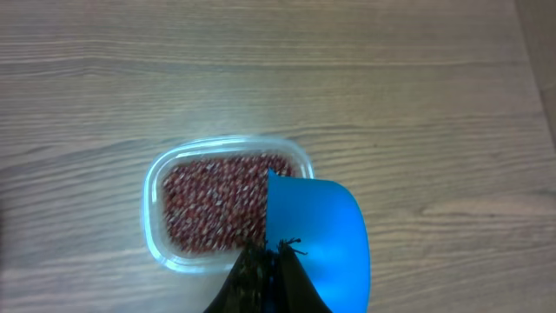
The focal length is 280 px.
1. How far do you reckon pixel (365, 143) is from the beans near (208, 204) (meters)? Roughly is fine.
0.22 m
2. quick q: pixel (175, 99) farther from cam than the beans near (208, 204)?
yes
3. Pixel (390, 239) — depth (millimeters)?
357 mm
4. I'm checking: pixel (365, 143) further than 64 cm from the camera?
no
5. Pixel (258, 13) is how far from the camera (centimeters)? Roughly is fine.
38 cm
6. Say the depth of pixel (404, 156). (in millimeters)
383 mm
